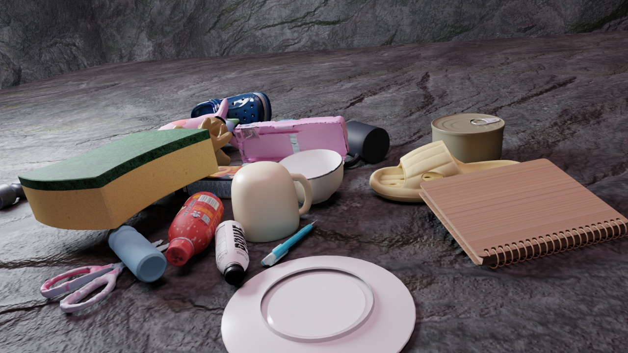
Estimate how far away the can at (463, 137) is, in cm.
83.7
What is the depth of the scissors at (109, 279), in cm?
59.1
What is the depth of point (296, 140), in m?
0.805
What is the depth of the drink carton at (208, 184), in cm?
81.7
